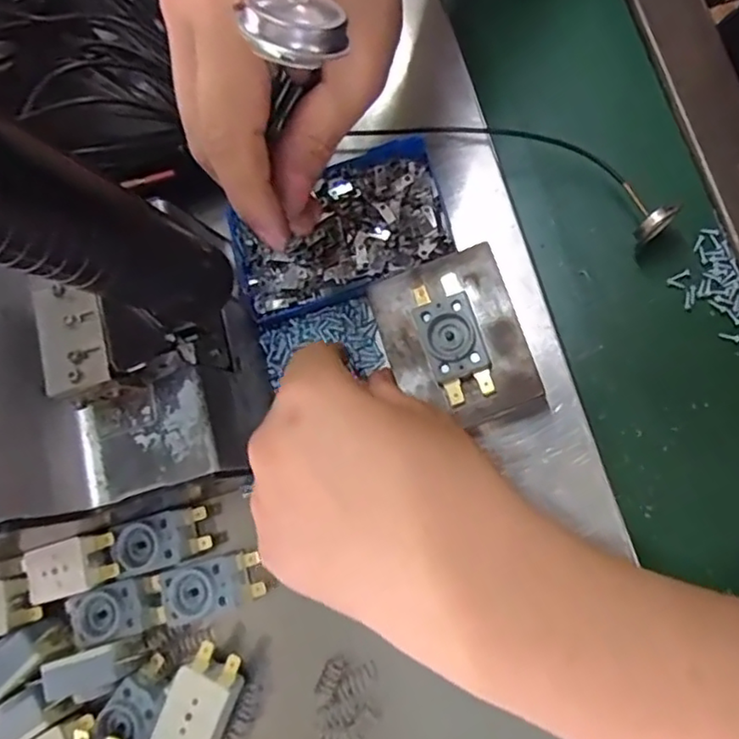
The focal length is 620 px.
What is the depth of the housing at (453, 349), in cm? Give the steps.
Edges: (421, 280), (468, 403)
Physical size: about 6.1 cm
Size in the image = sqrt((468 - 421)^2 + (403 - 280)^2) = 132 px
Distance = focal length * physical size / size in the image = 620 * 6.1 / 132 = 28.7 cm
